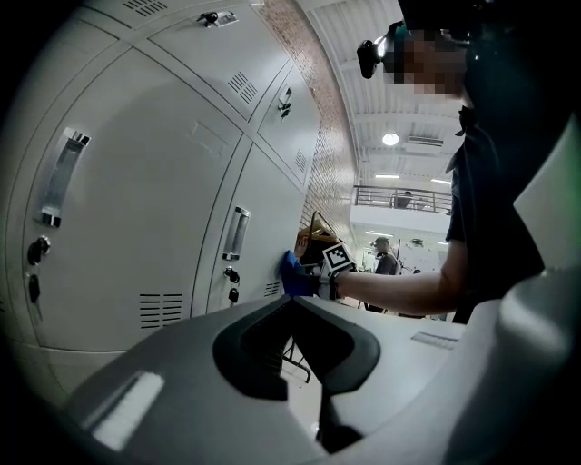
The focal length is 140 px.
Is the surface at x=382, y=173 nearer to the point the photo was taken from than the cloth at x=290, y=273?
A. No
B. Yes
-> A
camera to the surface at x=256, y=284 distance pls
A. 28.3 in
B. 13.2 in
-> B
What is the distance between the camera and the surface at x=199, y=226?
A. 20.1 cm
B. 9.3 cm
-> A
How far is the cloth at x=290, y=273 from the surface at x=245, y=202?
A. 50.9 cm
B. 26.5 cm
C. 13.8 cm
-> B
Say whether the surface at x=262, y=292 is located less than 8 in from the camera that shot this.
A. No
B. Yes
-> A
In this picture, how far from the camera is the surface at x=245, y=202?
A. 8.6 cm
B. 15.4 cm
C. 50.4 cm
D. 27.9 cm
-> D
